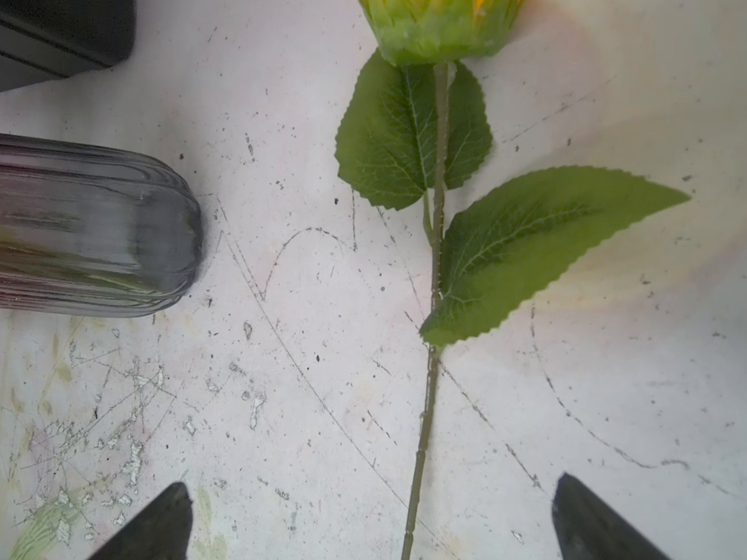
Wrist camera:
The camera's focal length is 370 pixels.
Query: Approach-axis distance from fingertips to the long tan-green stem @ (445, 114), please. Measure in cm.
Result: Still 11.0cm.
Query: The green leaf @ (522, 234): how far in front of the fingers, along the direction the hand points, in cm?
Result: Roughly 5.9cm.
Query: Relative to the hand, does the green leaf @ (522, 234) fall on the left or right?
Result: Right.
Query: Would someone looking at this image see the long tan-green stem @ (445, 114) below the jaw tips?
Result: No.
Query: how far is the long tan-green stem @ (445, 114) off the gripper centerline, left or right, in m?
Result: Probably 0.031m to the right.
